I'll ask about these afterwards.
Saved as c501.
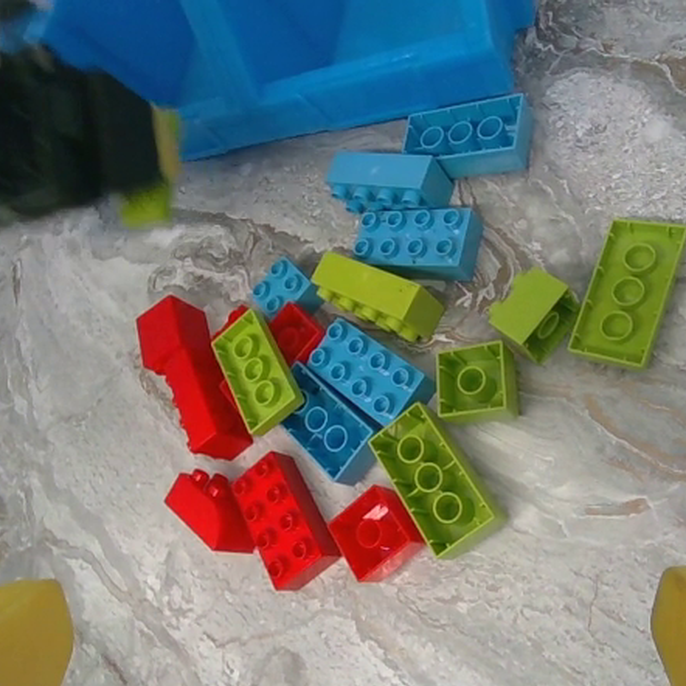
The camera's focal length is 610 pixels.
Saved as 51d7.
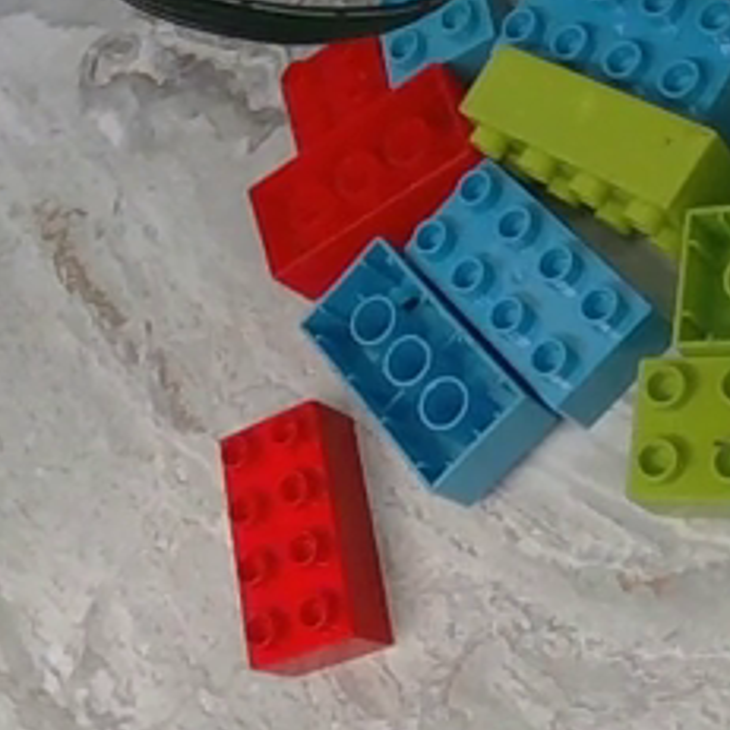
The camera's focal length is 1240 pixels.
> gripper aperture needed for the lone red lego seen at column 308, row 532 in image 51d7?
Somewhere near 3.6 cm.
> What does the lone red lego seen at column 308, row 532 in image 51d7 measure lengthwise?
I'd guess 6.6 cm.
